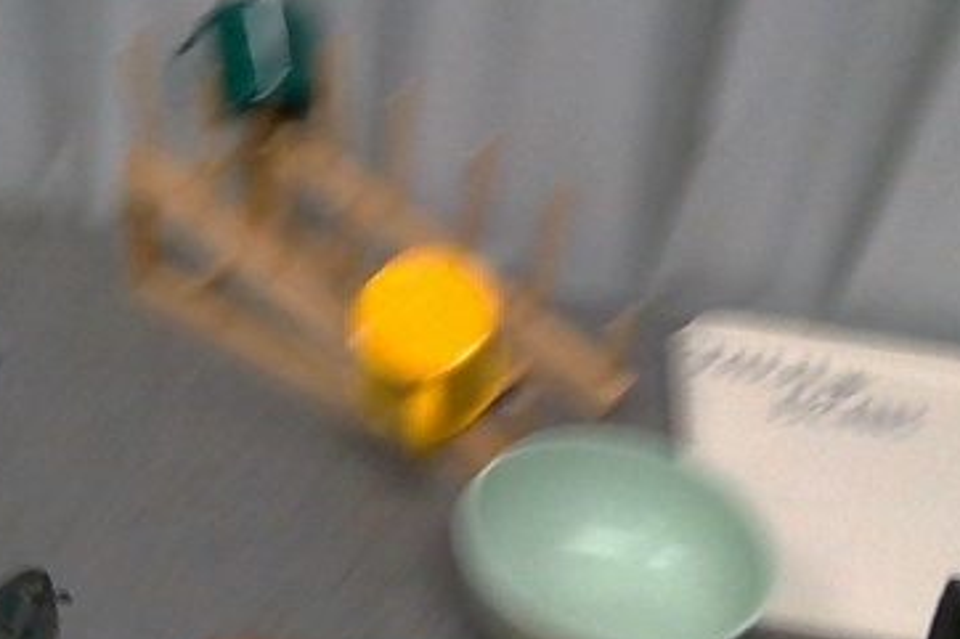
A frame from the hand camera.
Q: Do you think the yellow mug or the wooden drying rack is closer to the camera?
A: The yellow mug.
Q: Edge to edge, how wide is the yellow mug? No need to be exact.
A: 0.07 meters.
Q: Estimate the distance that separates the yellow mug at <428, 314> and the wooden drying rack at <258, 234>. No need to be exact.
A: 0.18 meters.
